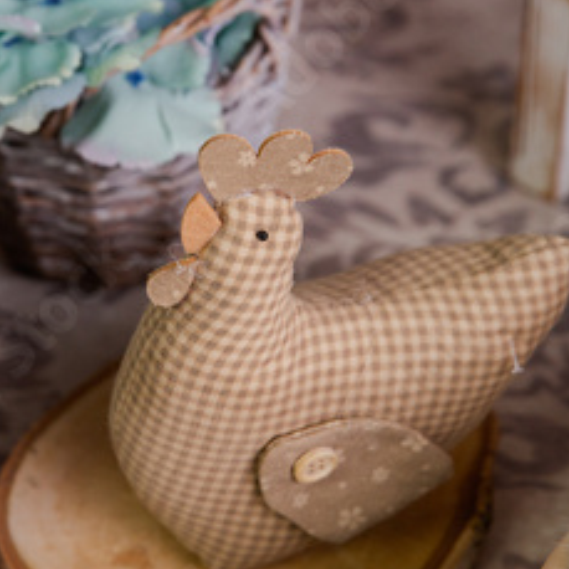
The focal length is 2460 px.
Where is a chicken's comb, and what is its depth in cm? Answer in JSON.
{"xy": [272, 167], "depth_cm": 80.7}
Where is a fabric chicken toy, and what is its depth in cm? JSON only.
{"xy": [314, 366], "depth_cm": 83.5}
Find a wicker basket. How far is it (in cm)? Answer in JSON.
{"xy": [115, 200], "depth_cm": 96.7}
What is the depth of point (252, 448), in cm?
84.1
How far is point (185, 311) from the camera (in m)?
0.819
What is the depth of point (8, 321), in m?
1.036
